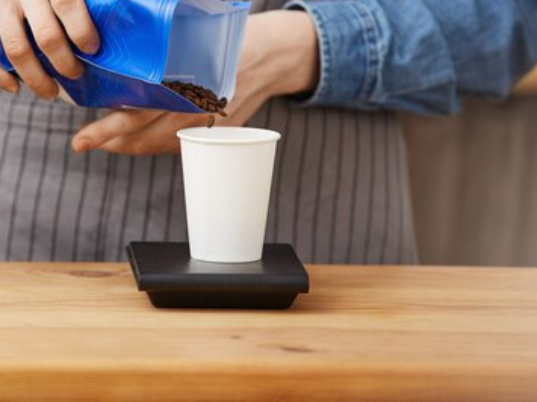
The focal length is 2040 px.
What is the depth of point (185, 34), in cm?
148.3
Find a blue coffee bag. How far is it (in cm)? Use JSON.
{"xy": [150, 44], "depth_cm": 140.0}
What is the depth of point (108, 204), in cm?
174.8
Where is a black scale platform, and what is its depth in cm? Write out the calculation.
Pixel: (217, 278)
Edge pixels: (133, 272), (307, 284)
Size in the image = sqrt((307 - 133)**2 + (284 - 272)**2) = 174 px
Actual size ~ 11.9 cm
Distance = focal length * actual size / size in the image = 2040 * 11.9 / 174 = 139.5 cm
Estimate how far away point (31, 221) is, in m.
1.772
